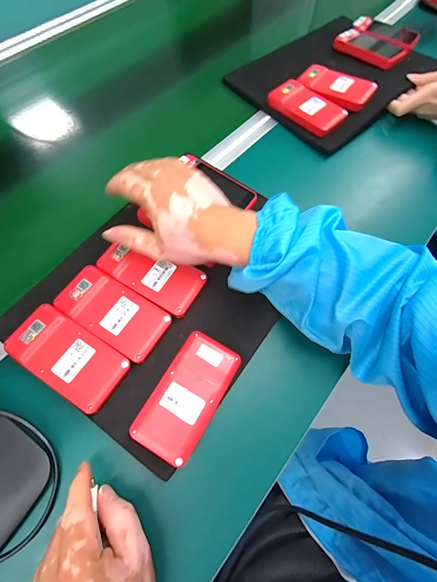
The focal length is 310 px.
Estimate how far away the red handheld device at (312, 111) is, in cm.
49.8
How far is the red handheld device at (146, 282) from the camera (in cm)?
35.8
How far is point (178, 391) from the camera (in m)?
0.302
